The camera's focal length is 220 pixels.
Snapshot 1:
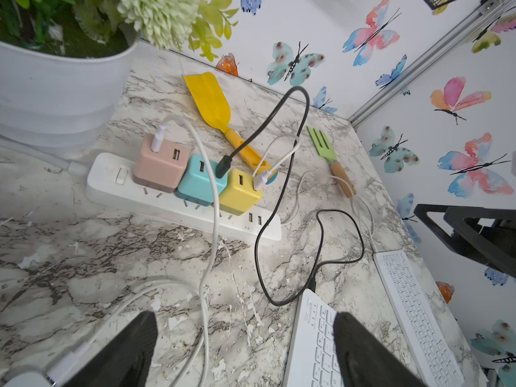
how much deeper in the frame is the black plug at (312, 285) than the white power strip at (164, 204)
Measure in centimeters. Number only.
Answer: 10.3
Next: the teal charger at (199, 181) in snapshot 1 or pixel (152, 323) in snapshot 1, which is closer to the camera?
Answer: pixel (152, 323) in snapshot 1
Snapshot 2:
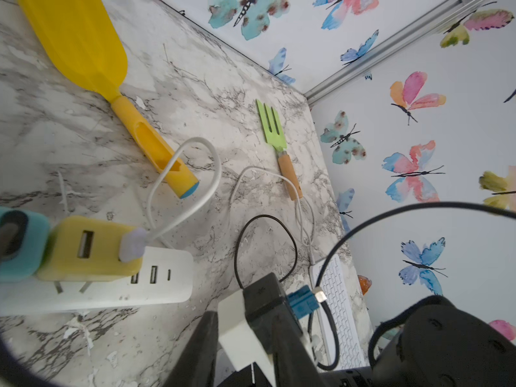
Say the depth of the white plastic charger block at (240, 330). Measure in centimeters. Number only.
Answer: 11.4
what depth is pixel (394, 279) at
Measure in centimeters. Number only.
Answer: 62.8
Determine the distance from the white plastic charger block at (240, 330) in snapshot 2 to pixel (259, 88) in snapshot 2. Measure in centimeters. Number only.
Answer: 43.3
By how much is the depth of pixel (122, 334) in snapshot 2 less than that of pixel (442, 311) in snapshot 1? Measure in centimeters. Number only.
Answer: 38.2
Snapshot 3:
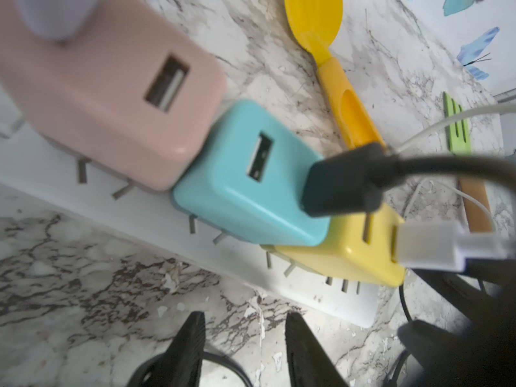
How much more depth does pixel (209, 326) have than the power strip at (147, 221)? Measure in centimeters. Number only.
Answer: 3.4
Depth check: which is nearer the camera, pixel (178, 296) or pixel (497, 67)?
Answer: pixel (178, 296)
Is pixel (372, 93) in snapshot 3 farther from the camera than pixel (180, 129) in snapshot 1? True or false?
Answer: False
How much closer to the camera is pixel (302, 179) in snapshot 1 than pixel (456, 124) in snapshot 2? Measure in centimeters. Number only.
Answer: 11.8
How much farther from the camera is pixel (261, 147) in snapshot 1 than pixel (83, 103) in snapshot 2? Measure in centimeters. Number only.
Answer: 22.2
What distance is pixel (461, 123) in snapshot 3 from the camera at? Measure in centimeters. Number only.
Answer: 35.7
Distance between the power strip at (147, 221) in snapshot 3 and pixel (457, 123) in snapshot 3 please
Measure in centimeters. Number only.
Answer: 44.0
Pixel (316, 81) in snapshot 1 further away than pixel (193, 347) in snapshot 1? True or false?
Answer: True
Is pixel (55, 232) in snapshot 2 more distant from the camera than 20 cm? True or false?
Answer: False
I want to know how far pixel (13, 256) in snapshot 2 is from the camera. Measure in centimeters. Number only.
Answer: 7.7
